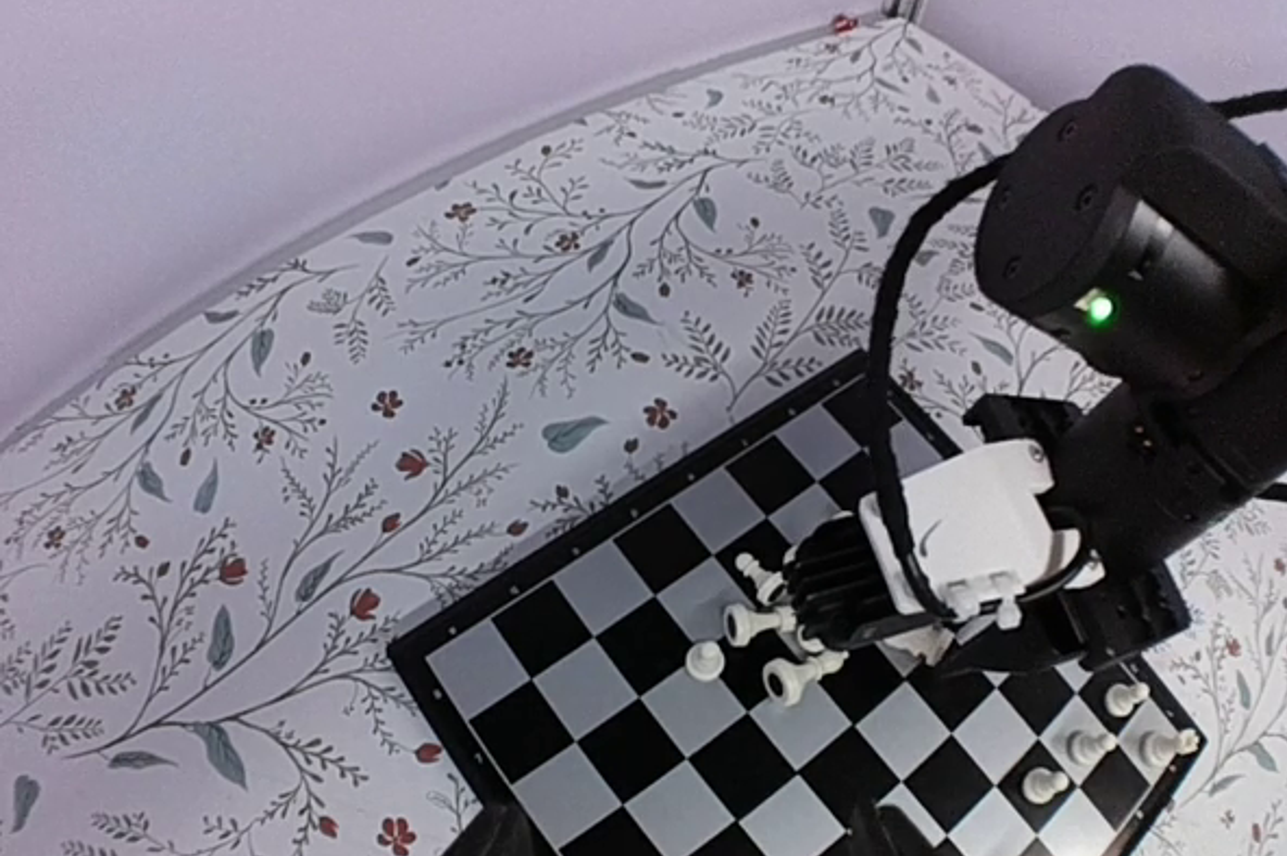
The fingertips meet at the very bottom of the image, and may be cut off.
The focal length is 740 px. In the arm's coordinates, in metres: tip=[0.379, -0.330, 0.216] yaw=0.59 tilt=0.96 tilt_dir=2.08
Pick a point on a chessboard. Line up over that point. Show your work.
Chessboard: at (688, 802)
Where the gripper would land: (637, 844)
Offset right in the picture ≈ 0.020 m
Offset up in the picture ≈ 0.017 m
Picture right, in the arm's axes = (cos(yaw), sin(yaw)) = (cos(0.59), sin(0.59)) = (0.831, 0.556)
Picture up, in the arm's axes = (-sin(yaw), cos(yaw)) = (-0.556, 0.831)
Move = offset right · picture right + offset up · picture up = 0.020 · (0.831, 0.556) + 0.017 · (-0.556, 0.831) = (0.007, 0.025) m
Goal = tip + move = (0.379, -0.330) + (0.007, 0.025) = (0.386, -0.305) m
Distance to move = √(0.007² + 0.025²) = 0.026 m
Lined up already (within 0.02 m)? 0.026 ≥ 0.02, so no
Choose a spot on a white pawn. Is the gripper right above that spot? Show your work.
White pawn: at (1161, 748)
Where the gripper would land: (637, 844)
Offset right in the picture ≈ 0.248 m
Offset up in the picture ≈ 0.023 m
Picture right, in the arm's axes = (cos(yaw), sin(yaw)) = (cos(0.59), sin(0.59)) = (0.831, 0.556)
Picture up, in the arm's axes = (-sin(yaw), cos(yaw)) = (-0.556, 0.831)
Move = offset right · picture right + offset up · picture up = 0.248 · (0.831, 0.556) + 0.023 · (-0.556, 0.831) = (0.193, 0.157) m
Goal = tip + move = (0.379, -0.330) + (0.193, 0.157) = (0.572, -0.173) m
Distance to move = √(0.193² + 0.157²) = 0.249 m
Lined up (within 0.02 m)? 0.249 ≥ 0.02, so no
